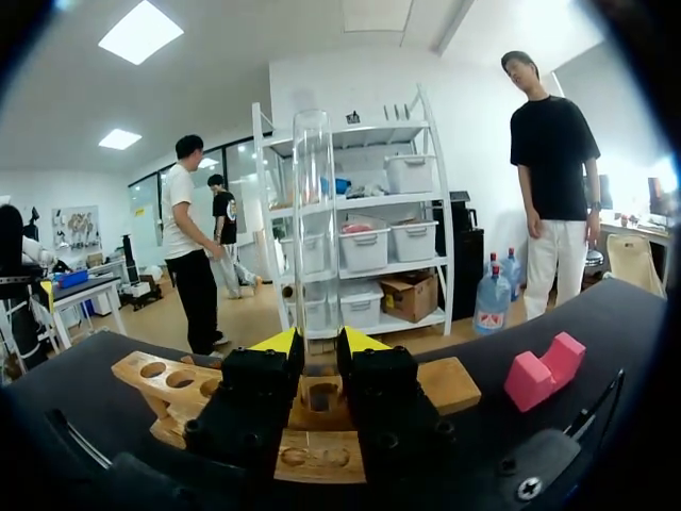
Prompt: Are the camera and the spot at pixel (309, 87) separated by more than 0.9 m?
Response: yes

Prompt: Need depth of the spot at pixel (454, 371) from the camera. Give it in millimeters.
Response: 89 mm

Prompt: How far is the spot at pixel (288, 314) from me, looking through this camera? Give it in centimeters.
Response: 142.7 cm

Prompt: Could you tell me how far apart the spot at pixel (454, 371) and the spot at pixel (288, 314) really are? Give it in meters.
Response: 1.426 m

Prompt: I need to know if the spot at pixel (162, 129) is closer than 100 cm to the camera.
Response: no

